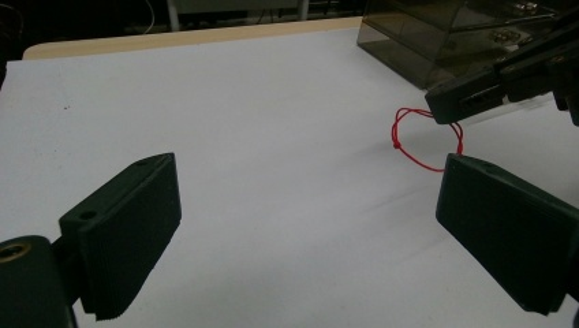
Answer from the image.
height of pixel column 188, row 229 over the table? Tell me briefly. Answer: Relative to the table, the height of pixel column 188, row 229 is 0.000 m.
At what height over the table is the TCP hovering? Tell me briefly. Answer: To bring its tips level with the table, the hand must descend 0.083 m.
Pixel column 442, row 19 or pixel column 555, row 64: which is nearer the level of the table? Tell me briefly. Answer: The one that's lower is pixel column 442, row 19.
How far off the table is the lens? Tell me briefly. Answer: The lens's height over the table is 0.164 m.
